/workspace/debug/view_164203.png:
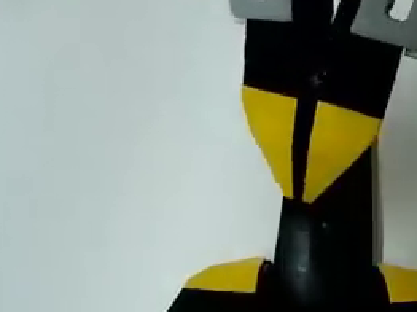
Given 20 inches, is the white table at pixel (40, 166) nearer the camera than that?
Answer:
yes
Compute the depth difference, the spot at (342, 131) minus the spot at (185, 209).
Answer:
-2.4 inches
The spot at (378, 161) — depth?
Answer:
5.9 inches
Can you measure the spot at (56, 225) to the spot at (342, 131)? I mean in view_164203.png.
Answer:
6.2 inches
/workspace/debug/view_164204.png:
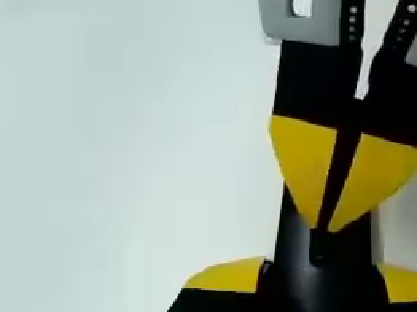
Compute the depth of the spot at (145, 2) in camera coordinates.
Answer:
13.2 inches
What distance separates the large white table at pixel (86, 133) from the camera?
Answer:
8.5 inches
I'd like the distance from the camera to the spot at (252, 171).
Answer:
6.6 inches
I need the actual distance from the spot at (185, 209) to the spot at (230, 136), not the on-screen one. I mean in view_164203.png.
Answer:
1.9 inches
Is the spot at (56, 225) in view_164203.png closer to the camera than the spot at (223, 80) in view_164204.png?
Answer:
yes
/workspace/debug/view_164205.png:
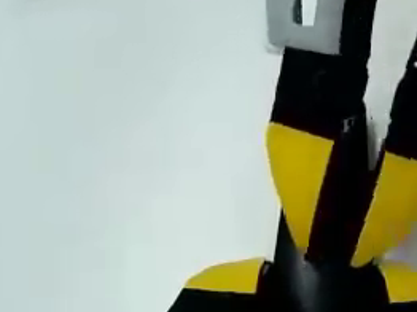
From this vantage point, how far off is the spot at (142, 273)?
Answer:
5.9 inches
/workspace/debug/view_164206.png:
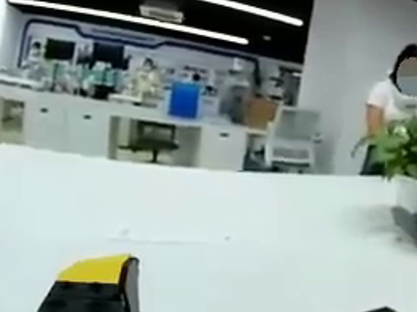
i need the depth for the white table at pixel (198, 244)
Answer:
24.2 inches
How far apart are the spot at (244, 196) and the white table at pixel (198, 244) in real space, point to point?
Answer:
14.4 inches
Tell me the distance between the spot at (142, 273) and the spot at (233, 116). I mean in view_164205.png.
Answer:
4.1 inches
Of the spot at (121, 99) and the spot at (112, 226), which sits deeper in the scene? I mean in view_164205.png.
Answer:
the spot at (121, 99)
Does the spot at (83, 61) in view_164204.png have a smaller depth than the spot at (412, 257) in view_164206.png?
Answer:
yes
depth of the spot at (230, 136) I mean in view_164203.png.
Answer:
7.2 inches
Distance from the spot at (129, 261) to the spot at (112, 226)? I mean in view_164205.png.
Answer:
0.9 inches
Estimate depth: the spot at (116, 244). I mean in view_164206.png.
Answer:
22.2 inches
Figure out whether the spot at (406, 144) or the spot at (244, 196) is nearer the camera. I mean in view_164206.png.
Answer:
the spot at (406, 144)
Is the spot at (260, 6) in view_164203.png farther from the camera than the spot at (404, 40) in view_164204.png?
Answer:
yes
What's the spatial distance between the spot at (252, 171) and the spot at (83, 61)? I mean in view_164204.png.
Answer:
7.7 inches
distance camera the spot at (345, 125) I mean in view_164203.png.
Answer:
3.9 inches
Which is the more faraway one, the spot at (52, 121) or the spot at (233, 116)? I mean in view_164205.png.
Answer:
the spot at (52, 121)
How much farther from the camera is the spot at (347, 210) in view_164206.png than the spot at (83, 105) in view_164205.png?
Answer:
24.8 inches
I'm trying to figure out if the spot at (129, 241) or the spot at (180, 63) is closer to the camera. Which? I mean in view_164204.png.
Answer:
the spot at (129, 241)
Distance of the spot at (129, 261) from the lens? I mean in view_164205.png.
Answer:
6.0 inches
